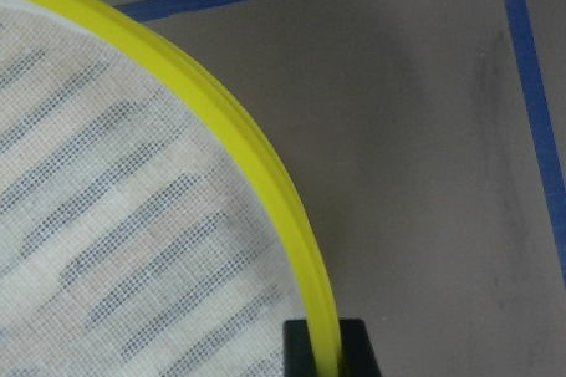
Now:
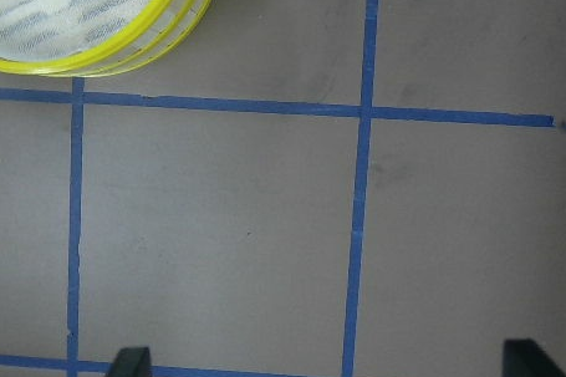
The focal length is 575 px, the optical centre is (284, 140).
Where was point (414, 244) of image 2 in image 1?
out of view
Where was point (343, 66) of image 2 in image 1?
[548, 362]
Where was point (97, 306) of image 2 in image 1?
out of view
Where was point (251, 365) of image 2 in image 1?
out of view
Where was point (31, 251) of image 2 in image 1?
out of view
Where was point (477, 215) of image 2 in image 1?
out of view
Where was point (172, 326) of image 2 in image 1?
out of view
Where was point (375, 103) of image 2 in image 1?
out of view
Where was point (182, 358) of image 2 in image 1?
out of view
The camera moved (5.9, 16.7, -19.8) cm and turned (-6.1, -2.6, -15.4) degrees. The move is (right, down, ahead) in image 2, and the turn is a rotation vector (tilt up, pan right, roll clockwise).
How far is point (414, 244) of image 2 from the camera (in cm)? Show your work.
Same point in image 1: out of view, so can't triangulate
Depth ≈ 48.4 cm
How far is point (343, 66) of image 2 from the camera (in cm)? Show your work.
Same point in image 1: (548, 362)
Lens distortion: small
With the camera's turn undone = (548, 362) rotated by (6.1, 2.6, 15.4) degrees = (509, 362)
Disparity in y = 362 - 66 = 296 px
Pixels from centre = 362 - 140 = 222 px
Depth = (focal length × move down - pixels from centre × move ahead) / disparity = (575 × 16.7 - 222 × (-19.8)) / 296 = (9602.5 - (-4395.6)) / 296 = 13998.1 / 296 = 47.3 cm
